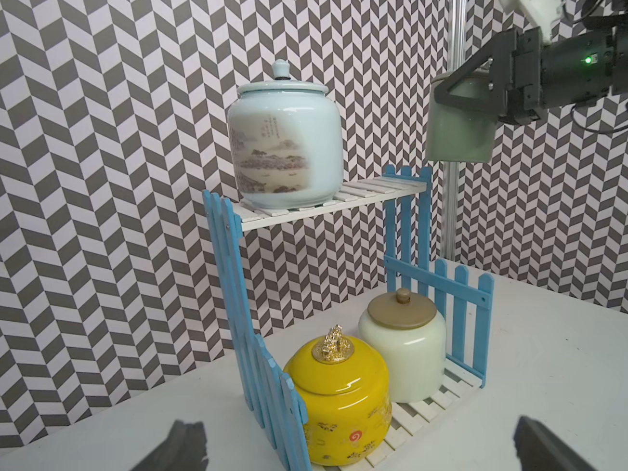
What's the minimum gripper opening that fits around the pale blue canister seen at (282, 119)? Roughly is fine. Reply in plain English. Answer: 12 cm, roughly.
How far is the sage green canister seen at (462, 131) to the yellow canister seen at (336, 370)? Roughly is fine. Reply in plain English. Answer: Looks like 29 cm.
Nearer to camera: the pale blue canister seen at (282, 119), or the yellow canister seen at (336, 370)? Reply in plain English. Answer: The pale blue canister is closest.
